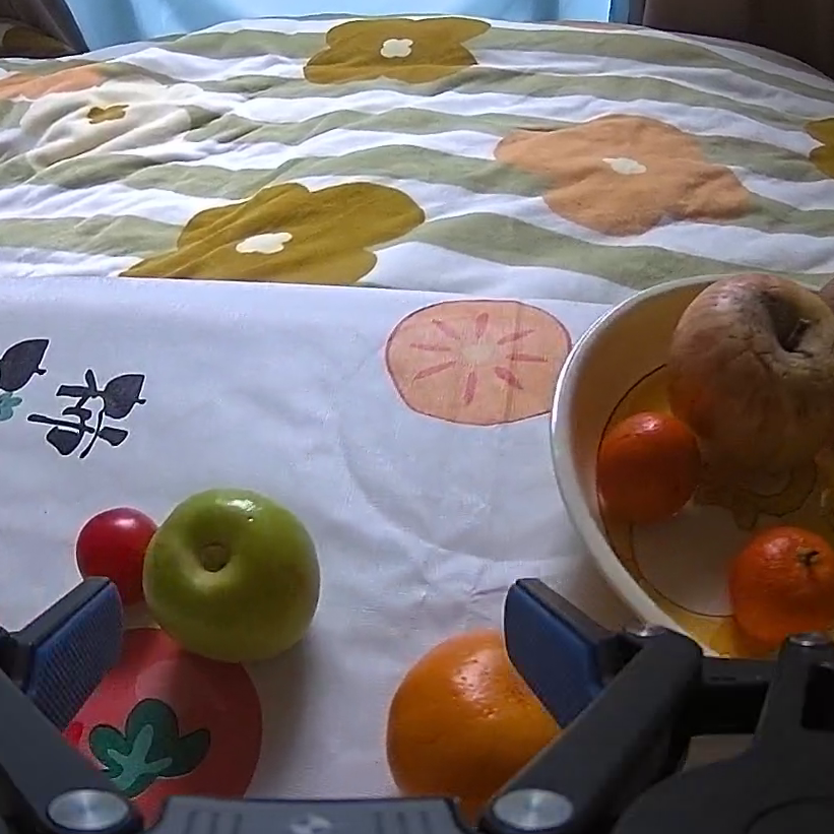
Prompt: What's the distance from my viewpoint to the large brownish apple at x=762, y=367? I need it in inches. Roughly is fine. Answer in a sentence.
Response: I'd estimate 8 inches.

Prompt: I need the width of the green apple at x=232, y=568. I need it in inches. Roughly is fine. Tell me briefly.
Response: Probably around 2 inches.

Prompt: What is the direct line distance between the green apple at x=232, y=568 and the large brownish apple at x=762, y=367? I need it in inches. Roughly is fine. Tell me briefly.
Response: roughly 7 inches

Prompt: Let me know the depth of the green apple at x=232, y=568. I need it in inches. Roughly is fine. Answer in a sentence.
Response: It's roughly 8 inches from the lens.

